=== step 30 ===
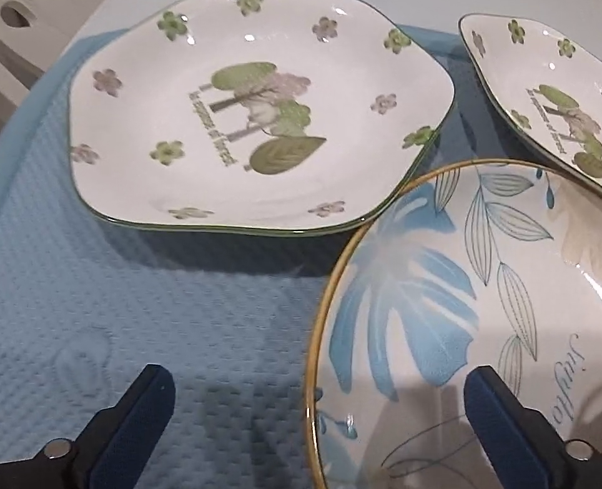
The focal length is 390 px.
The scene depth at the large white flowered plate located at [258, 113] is 190 millimeters.
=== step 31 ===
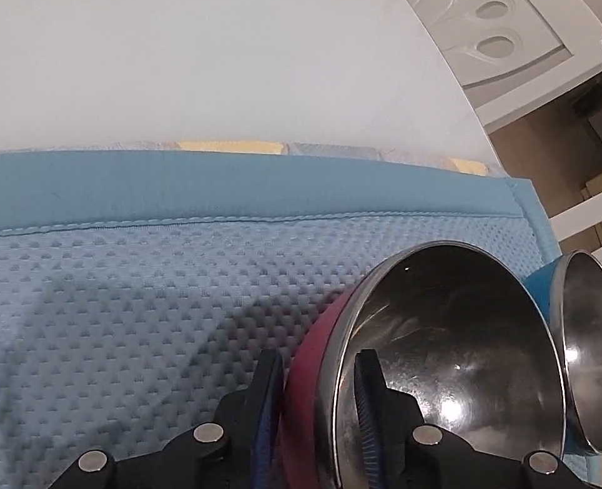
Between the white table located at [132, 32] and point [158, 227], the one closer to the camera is point [158, 227].
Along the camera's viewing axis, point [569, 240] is 331 millimeters out.
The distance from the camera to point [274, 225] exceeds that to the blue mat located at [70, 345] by 56 millimeters.
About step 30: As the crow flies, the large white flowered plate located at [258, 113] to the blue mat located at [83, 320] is 131 millimeters.
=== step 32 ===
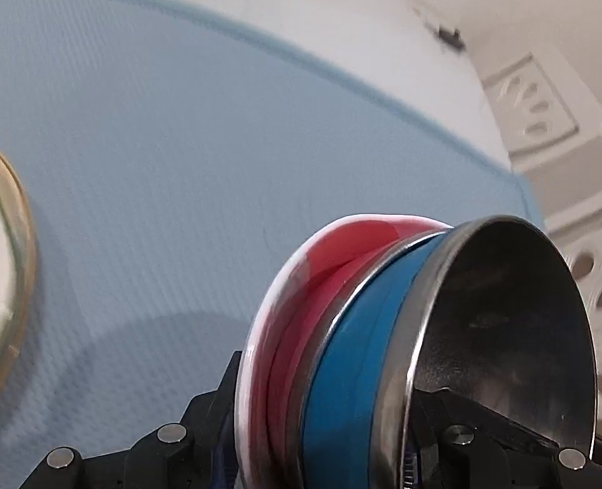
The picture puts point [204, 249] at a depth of 227 millimeters.
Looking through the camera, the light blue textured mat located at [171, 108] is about 270 millimeters away.
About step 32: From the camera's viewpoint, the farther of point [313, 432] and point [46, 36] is point [46, 36].
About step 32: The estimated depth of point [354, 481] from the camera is 68 millimeters.
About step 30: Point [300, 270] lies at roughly 154 millimeters from the camera.
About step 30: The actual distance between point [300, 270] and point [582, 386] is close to 140 millimeters.
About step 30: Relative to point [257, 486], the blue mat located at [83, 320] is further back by 25 millimeters.
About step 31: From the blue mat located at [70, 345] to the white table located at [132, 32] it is 178 millimeters.
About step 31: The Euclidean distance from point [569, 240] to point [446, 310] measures 282 millimeters.
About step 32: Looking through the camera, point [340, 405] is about 78 millimeters away.
